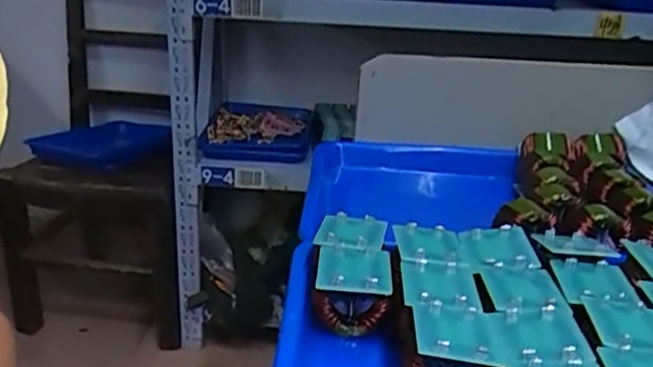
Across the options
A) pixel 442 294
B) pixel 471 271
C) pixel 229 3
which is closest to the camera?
pixel 442 294

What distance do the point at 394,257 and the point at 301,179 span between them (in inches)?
39.05

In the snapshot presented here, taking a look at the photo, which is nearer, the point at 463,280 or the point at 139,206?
the point at 463,280

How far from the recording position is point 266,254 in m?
1.602

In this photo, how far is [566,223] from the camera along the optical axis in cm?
53.3

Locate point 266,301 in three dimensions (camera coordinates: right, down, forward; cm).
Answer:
(-15.0, 29.6, 157.1)

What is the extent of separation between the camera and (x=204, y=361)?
5.133ft

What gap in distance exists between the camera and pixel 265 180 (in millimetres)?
1436

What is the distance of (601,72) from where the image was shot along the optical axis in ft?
2.273

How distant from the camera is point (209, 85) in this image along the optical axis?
165.4cm

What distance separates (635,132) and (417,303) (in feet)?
1.385

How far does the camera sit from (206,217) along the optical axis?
149.0 centimetres

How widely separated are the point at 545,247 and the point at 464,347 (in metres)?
0.140

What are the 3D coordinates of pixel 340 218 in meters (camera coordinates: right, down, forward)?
(0.010, 0.025, 0.445)

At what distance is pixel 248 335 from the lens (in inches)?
62.29

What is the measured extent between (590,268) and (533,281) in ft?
0.159

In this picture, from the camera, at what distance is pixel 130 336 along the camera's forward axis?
165.0 cm

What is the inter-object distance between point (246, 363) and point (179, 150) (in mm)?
544

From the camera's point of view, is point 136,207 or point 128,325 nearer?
point 136,207

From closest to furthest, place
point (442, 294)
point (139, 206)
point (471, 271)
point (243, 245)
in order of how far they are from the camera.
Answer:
point (442, 294), point (471, 271), point (139, 206), point (243, 245)

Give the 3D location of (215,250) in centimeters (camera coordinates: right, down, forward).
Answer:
(-26.8, 16.1, 151.2)

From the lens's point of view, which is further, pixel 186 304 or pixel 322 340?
pixel 186 304

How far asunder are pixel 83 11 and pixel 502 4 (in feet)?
3.960
